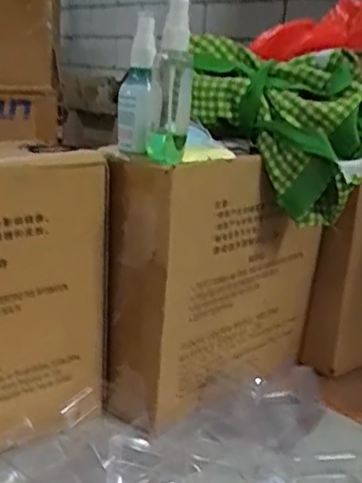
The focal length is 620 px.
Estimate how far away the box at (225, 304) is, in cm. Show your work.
Edges: (147, 160), (147, 428)
Actual size ≈ 29.4 cm
Size in the image = 428 - 160 = 268 px
Distance = focal length * actual size / size in the image = 620 * 29.4 / 268 = 68.0 cm
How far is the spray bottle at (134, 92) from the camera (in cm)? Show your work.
Edges: (143, 11), (129, 153)
Actual size ≈ 13.0 cm
Size in the image = sqrt((143 - 129)^2 + (153 - 11)^2) = 143 px
Distance = focal length * actual size / size in the image = 620 * 13.0 / 143 = 56.4 cm
